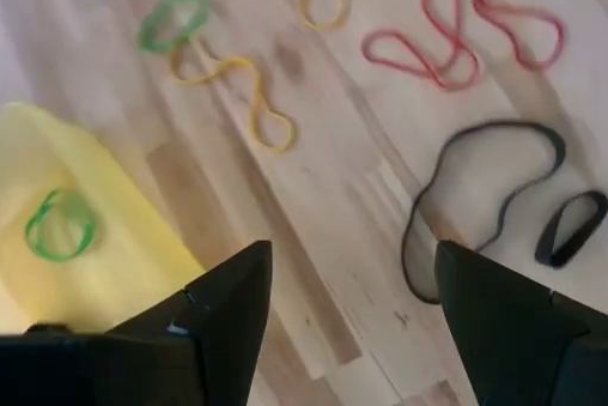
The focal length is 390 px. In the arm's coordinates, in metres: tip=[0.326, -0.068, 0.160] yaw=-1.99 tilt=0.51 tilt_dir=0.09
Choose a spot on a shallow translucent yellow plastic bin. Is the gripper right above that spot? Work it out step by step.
Shallow translucent yellow plastic bin: pixel (8, 290)
Going straight down, the gripper lands at: (407, 241)
Error right in the image ≈ -0.371 m
Error up in the image ≈ -0.048 m
Image right, in the arm's axes = (cos(yaw), sin(yaw)) = (cos(-1.99), sin(-1.99)) = (-0.407, -0.913)
Image up, in the arm's axes = (-sin(yaw), cos(yaw)) = (0.913, -0.407)
Move = error right × image right + error up × image up = -0.371 × (-0.407, -0.913) + (-0.048) × (0.913, -0.407) = (0.107, 0.358) m
Target = tip + move = (0.326, -0.068) + (0.107, 0.358) = (0.433, 0.290) m
Distance to move = √(0.107² + 0.358²) = 0.374 m
Lined up (within 0.02 m)? 0.374 ≥ 0.02, so no
